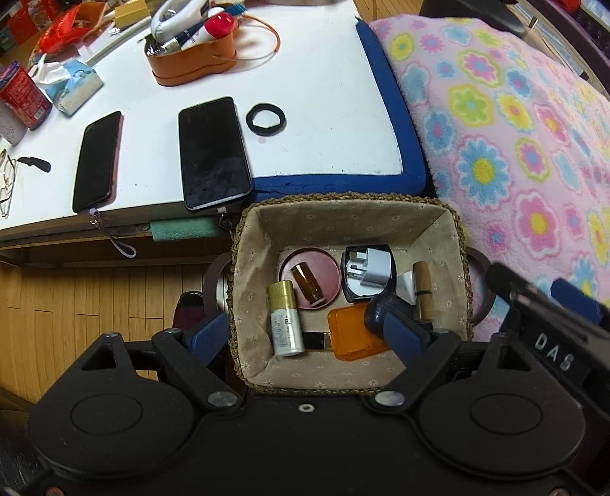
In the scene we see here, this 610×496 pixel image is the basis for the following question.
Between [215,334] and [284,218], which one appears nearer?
[215,334]

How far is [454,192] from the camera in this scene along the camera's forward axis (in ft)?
0.935

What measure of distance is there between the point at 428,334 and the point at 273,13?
597 millimetres

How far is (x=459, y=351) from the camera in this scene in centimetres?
8.5

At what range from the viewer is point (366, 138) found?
333 mm

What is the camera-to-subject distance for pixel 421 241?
0.325 meters

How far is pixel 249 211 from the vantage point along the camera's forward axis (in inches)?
10.80

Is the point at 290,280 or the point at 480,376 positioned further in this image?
the point at 290,280

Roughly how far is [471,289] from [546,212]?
0.121 m

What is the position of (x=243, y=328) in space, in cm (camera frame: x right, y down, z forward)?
(-5.9, 7.3, 25.1)

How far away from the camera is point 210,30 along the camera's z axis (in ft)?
0.939

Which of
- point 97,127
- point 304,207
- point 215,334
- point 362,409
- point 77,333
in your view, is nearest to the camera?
point 362,409

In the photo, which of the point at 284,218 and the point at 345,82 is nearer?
the point at 284,218

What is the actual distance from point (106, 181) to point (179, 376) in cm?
34.0

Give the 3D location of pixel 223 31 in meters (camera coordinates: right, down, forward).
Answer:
(-0.115, -0.298, 0.294)

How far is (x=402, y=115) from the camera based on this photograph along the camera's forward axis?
34.1cm

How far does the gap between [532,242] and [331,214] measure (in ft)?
0.707

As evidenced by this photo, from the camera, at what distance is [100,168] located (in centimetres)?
29.8

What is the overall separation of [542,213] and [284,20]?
52.3cm

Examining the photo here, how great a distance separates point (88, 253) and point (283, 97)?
588 mm

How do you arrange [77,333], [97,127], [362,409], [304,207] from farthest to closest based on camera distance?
[77,333], [97,127], [304,207], [362,409]

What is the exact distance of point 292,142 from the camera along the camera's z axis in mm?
326

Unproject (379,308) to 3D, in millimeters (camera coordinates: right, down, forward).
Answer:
(72, 60, 278)
